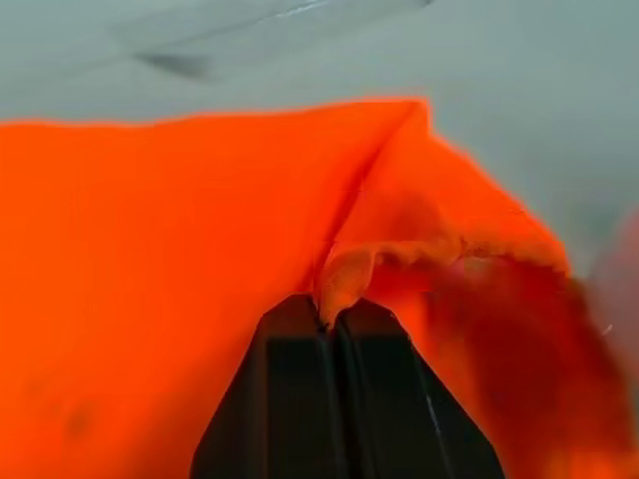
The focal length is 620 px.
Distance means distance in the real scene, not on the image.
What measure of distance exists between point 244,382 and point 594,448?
66 millimetres

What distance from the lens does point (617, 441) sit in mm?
105

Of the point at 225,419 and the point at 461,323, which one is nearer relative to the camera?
the point at 225,419

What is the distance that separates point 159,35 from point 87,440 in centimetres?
17.9

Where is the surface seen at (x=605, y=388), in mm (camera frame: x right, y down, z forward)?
(50, 26, 111)

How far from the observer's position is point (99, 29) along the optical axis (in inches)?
9.10

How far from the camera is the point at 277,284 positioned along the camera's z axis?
11.2 cm

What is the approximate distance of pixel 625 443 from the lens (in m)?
0.106

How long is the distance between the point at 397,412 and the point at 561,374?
0.189ft

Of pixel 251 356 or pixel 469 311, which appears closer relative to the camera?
pixel 251 356

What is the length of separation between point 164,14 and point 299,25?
0.053 metres

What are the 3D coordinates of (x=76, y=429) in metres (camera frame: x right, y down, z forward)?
(-0.038, 0.030, 0.092)

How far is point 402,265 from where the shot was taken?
10.5 centimetres

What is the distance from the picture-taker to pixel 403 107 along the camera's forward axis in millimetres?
158

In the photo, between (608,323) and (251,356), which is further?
(608,323)

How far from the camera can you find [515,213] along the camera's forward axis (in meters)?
0.128

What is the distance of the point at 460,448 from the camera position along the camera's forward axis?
0.063 meters

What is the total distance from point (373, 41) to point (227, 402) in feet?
0.664

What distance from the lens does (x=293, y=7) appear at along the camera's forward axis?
0.258 metres

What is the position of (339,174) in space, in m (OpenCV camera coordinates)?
(0.004, -0.013, 0.131)
